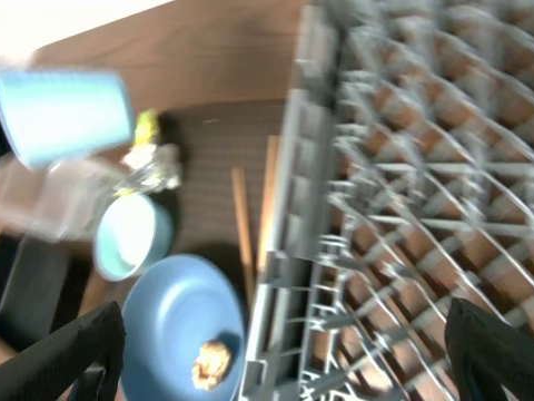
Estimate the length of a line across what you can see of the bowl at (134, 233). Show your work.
Physical span ≈ 13.0 cm
Edges: (97, 270), (160, 207)
Span in the image = √((160 − 97)² + (270 − 207)²) = 89 px
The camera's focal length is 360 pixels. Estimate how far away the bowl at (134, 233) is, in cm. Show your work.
Distance = focal length × physical span ÷ span in the image = 360 × 13.0 ÷ 89 = 52.6 cm
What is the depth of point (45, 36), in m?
0.886
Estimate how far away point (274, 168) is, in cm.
45.5
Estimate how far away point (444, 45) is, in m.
0.382
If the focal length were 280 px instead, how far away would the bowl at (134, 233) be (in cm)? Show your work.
Distance = focal length × physical span ÷ span in the image = 280 × 13.0 ÷ 89 = 40.9 cm
